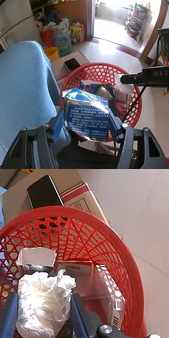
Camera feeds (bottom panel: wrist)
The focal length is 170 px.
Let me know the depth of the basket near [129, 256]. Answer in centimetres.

Approx. 16.1 centimetres

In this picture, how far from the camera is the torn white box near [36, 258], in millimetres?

Approx. 238 millimetres

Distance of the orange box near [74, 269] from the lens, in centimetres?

Approx. 23.6 centimetres

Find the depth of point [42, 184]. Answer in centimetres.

Approx. 38.5 centimetres

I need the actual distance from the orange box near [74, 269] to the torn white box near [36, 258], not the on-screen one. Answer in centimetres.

Approx. 5.8 centimetres

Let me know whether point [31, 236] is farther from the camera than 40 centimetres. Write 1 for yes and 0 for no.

0

